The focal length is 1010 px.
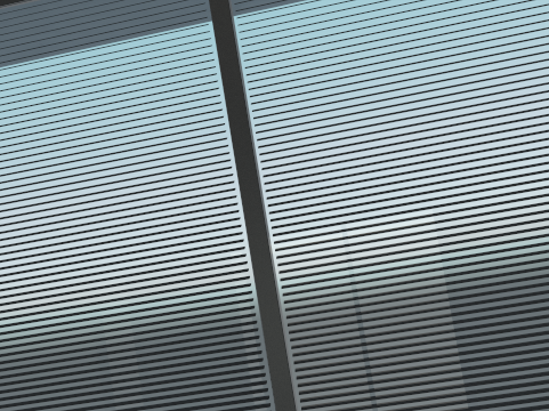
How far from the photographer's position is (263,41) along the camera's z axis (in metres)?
2.54

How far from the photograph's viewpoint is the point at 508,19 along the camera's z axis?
8.11ft

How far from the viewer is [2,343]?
257 centimetres

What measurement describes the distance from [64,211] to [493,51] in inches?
44.6

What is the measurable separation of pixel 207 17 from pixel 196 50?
88mm

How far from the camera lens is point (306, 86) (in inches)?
99.1

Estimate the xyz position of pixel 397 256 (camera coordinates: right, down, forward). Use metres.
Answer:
(0.29, 0.12, 2.45)

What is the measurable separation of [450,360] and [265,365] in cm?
44

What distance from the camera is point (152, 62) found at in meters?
2.60

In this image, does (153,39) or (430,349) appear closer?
(430,349)

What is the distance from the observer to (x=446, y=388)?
2.39 m

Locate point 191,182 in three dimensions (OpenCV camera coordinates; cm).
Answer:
(-21, -6, 253)

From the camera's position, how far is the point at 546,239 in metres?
2.41

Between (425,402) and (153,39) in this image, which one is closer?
(425,402)

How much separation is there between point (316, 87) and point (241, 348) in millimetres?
667

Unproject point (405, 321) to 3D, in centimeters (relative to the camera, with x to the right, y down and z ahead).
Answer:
(31, 28, 243)

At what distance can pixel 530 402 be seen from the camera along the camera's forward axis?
7.76ft

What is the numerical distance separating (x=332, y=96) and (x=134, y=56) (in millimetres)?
527

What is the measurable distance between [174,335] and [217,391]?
175 mm

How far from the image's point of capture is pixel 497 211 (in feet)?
7.96
